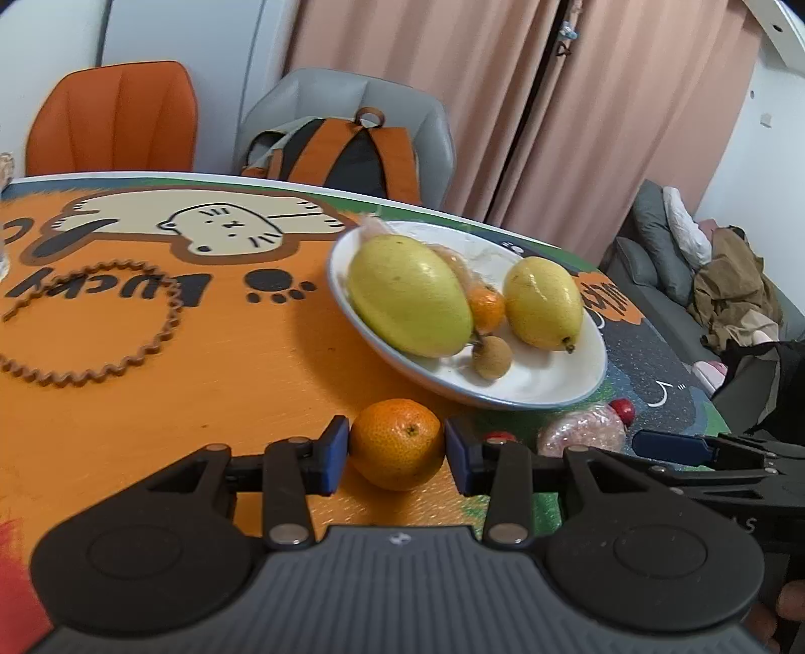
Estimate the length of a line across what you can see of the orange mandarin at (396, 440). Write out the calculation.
True size ≈ 3.7 cm
Edge pixels: (396, 398), (396, 491)
Size in pixels = 491 − 398 = 93 px
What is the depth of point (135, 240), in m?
0.259
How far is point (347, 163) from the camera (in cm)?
65.5
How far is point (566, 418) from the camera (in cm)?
20.4
